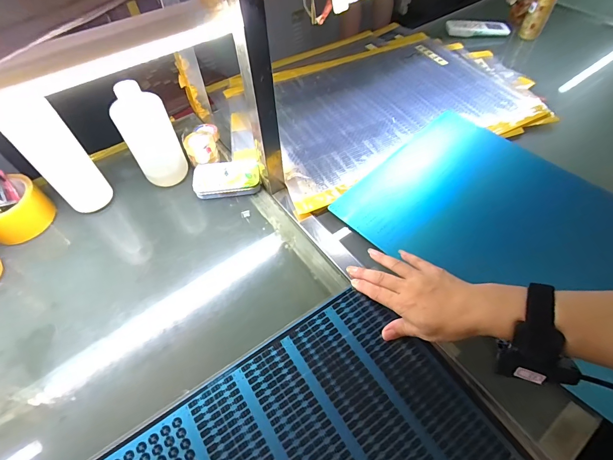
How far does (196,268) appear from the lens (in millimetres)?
480

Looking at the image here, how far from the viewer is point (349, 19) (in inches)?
62.64

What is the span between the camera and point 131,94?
460 mm

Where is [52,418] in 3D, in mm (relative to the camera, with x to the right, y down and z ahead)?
(-287, 213, 371)

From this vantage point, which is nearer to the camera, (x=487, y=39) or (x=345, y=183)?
(x=345, y=183)

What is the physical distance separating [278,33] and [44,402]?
166.5cm

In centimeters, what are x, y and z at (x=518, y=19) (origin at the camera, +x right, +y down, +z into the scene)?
(52.6, -52.2, 81.8)

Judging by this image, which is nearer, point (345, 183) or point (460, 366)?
point (460, 366)

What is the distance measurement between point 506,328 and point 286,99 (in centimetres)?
57.2

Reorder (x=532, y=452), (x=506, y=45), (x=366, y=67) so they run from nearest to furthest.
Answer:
(x=532, y=452) → (x=366, y=67) → (x=506, y=45)

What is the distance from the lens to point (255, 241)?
506 millimetres

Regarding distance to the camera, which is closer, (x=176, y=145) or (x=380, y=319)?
(x=380, y=319)

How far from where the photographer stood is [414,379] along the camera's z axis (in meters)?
0.386

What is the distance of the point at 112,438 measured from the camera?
362 millimetres

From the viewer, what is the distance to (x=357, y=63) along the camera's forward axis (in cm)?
77.8

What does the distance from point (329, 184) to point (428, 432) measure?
36.9 cm

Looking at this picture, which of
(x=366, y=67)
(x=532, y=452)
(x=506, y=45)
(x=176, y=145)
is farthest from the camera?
(x=506, y=45)

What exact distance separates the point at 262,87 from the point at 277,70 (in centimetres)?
41.3

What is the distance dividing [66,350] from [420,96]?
738mm

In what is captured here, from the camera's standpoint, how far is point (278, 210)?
538 millimetres

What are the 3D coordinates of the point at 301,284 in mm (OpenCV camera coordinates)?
(-7, 75, 459)

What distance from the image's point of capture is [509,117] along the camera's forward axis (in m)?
0.630

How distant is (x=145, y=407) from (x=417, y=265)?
0.373 meters
